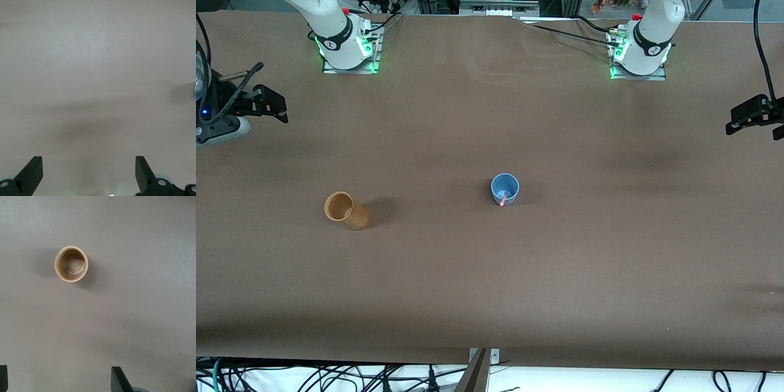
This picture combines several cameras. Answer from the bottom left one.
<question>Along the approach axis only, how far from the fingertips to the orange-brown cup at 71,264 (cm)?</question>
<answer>38.5cm</answer>
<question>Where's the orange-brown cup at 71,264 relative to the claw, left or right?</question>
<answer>right</answer>
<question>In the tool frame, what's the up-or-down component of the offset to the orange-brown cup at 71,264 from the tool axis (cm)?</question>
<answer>up: 14.2cm</answer>
